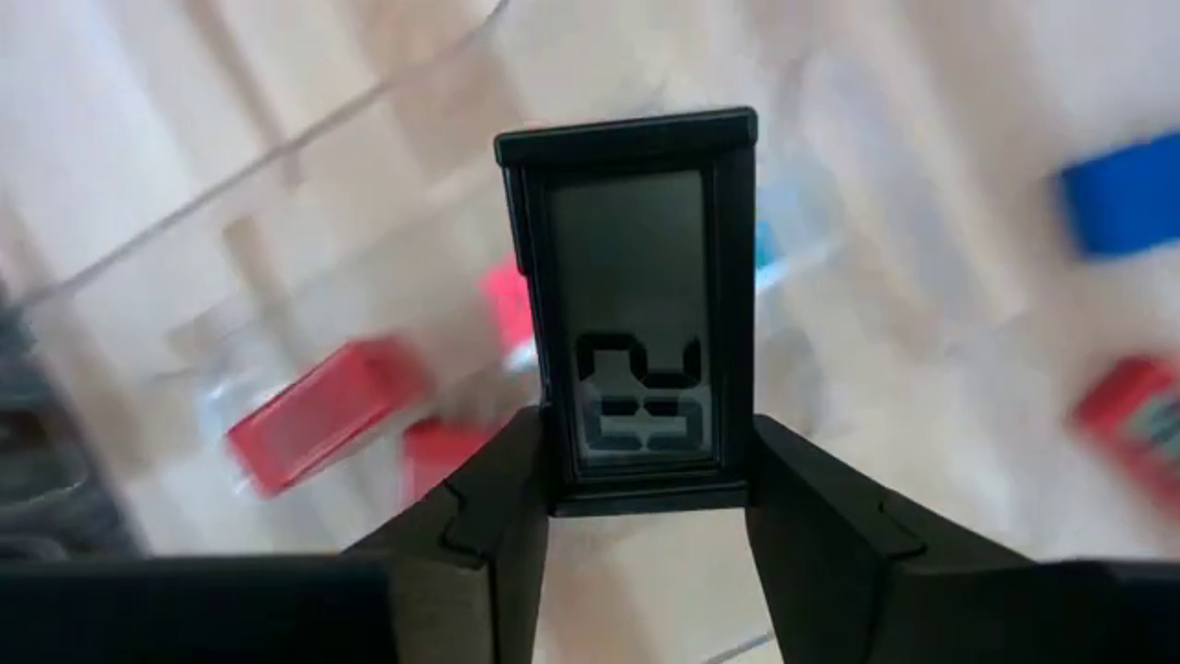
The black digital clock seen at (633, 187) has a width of 3.5 cm.
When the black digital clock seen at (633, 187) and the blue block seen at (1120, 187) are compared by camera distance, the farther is the blue block.
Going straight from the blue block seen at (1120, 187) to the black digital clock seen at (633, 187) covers 20.3 cm.
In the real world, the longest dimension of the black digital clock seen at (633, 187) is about 6.1 cm.
